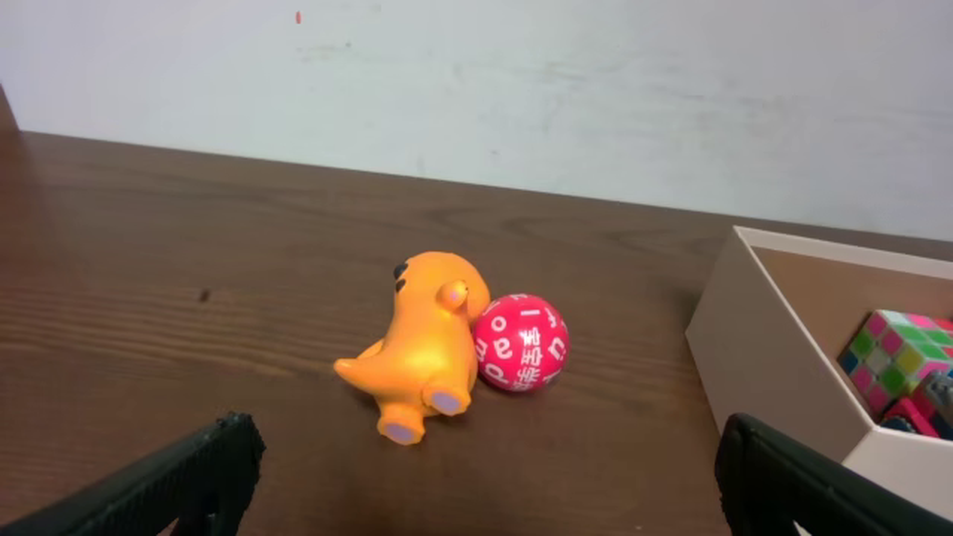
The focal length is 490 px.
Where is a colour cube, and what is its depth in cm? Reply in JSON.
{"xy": [901, 344], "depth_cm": 33.1}
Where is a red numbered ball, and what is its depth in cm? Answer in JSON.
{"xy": [521, 334], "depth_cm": 29.2}
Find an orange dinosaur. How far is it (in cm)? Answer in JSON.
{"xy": [414, 369], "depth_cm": 25.3}
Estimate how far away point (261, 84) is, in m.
0.553
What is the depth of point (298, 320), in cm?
36.1
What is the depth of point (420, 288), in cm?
30.9
